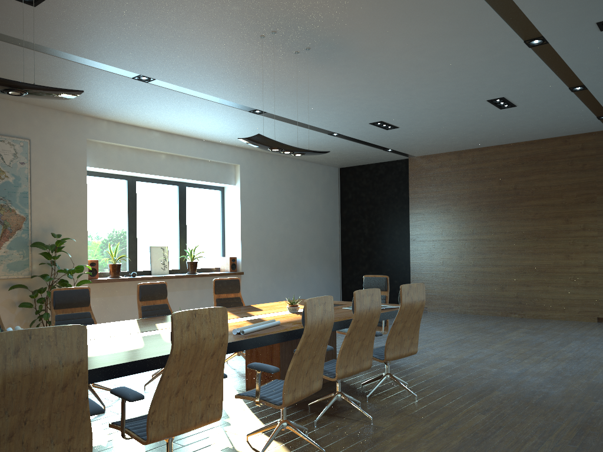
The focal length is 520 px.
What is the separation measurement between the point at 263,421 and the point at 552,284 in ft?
27.2

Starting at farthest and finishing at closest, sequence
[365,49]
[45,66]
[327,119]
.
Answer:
[327,119] → [45,66] → [365,49]

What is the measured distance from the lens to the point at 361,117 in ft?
28.9

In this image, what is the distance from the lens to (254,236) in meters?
11.5

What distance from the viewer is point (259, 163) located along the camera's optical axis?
11655mm

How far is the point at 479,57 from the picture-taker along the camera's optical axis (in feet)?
20.2

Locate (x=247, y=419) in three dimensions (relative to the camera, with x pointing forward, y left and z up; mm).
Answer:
(4515, 466, -1466)

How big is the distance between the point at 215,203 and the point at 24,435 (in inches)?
362

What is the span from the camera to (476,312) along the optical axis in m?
11.6

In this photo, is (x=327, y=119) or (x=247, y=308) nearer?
(x=247, y=308)

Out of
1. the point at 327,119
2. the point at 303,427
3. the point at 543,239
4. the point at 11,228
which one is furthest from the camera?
the point at 543,239

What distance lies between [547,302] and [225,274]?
664 centimetres

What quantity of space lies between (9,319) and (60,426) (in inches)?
234

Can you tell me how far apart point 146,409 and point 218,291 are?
7.08 ft

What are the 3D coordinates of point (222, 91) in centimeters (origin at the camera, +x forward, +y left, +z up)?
(730, 111, 222)

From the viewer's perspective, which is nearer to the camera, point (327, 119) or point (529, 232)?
point (327, 119)

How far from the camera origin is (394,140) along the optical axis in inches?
422

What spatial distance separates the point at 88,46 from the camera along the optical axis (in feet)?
18.6

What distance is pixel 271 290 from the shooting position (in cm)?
1189

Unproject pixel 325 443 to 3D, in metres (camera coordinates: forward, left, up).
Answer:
(3.92, -0.18, -1.45)

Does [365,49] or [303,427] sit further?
[365,49]

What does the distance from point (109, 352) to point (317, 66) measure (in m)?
4.40

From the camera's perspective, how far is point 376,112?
335 inches
